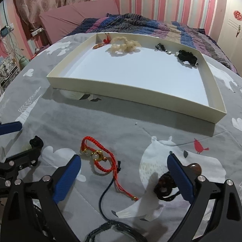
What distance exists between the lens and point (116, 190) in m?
0.117

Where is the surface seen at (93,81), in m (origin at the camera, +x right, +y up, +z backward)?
(-0.041, 0.058, -0.161)

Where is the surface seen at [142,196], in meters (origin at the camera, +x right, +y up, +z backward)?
(0.025, -0.089, -0.112)

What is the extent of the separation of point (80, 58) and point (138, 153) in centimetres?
27.6

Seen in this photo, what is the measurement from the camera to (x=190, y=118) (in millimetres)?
161

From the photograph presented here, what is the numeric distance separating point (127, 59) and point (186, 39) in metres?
1.298

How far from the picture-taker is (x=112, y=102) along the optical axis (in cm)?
18.1

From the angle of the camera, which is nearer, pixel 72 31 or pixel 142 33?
pixel 142 33

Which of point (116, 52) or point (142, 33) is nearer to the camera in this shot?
point (116, 52)

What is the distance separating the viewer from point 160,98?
0.152 m

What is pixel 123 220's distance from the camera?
97mm

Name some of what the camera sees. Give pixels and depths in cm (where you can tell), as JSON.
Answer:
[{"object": "white tray", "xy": [218, 104], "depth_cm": 14.9}, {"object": "red bracelet", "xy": [98, 158]}]

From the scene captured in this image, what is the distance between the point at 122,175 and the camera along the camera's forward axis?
0.413ft

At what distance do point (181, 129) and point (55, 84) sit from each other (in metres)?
0.239

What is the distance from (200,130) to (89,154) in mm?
170

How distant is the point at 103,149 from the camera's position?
13.0 cm

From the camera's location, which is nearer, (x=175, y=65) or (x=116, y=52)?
(x=175, y=65)

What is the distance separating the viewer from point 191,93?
0.189m
